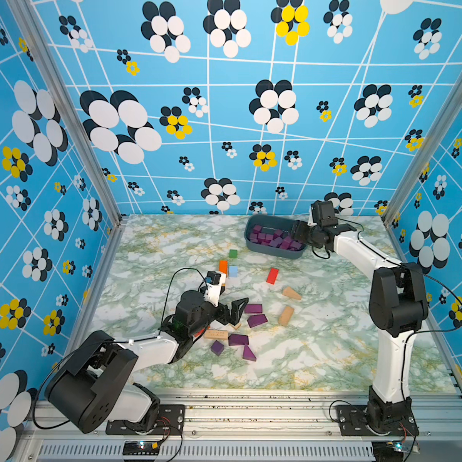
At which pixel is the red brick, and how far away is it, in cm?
(273, 272), 105.8 cm
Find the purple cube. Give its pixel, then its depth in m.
(217, 348), 0.863 m
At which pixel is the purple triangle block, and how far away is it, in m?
(248, 354), 0.845 m
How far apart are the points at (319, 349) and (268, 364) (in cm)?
16.6
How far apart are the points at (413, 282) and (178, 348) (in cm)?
51.7
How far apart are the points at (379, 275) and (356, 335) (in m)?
0.43
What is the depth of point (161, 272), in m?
1.06
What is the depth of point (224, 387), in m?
0.81
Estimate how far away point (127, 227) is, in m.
1.20
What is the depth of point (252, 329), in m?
0.92
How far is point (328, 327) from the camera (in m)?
0.92
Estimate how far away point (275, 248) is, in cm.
108.0
